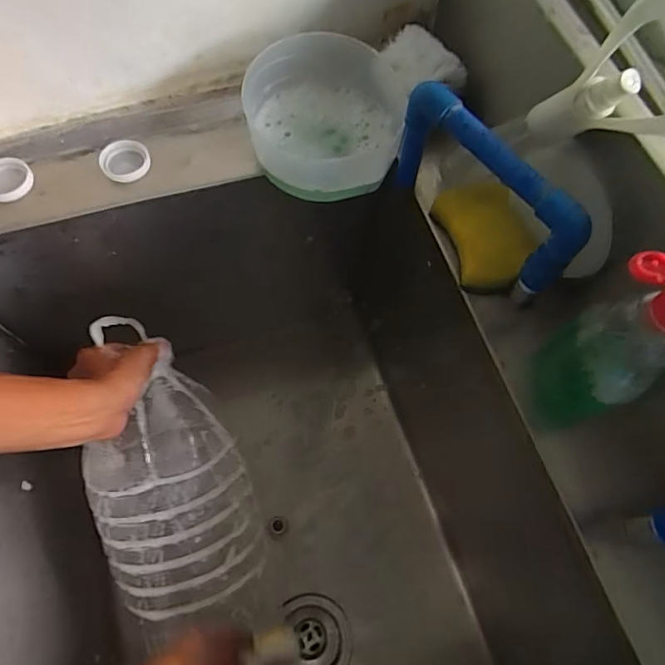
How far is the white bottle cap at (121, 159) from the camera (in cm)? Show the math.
Edges: (98, 161), (151, 161)
Physical size ≈ 5.1 cm
Size in the image = 151 − 98 = 53 px
Focal length ≈ 500 px
Distance from the camera = focal length × physical size ÷ size in the image = 500 × 5.1 ÷ 53 = 48.1 cm
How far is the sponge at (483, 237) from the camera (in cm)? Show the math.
Edges: (462, 185), (507, 289)
Physical size ≈ 10.3 cm
Size in the image = √((507 − 462)² + (289 − 185)²) = 113 px
Distance from the camera = focal length × physical size ÷ size in the image = 500 × 10.3 ÷ 113 = 45.6 cm
